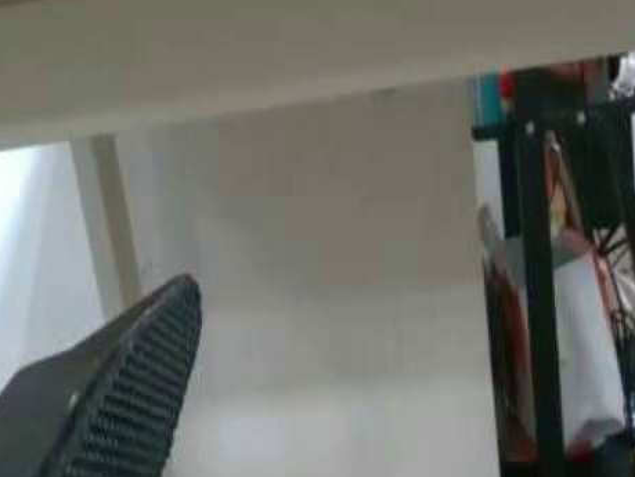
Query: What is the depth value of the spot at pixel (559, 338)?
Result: Approximately 42.2 in.
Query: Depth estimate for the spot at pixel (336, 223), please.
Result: Approximately 34.9 in.
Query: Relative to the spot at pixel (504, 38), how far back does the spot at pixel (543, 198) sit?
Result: Approximately 26.5 in.
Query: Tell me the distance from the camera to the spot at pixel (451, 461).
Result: Approximately 36.2 in.
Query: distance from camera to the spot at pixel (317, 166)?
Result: Approximately 34.5 in.
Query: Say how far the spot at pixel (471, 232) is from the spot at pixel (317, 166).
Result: Approximately 8.2 in.
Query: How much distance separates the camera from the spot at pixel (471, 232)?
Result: Approximately 33.6 in.
